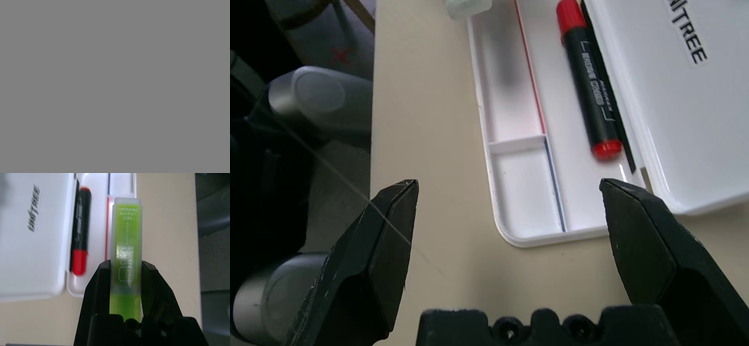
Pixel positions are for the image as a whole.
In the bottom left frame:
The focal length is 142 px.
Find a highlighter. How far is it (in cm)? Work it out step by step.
Location: (126, 254)
Opposite edges: (110, 259), (141, 259)
Size in the image = 141 - 110 = 31 px
Actual size ~ 2.5 cm
Depth = focal length * actual size / size in the image = 142 * 2.5 / 31 = 11.5 cm
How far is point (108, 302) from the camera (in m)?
0.08
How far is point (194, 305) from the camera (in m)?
0.16
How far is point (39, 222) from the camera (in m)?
0.16
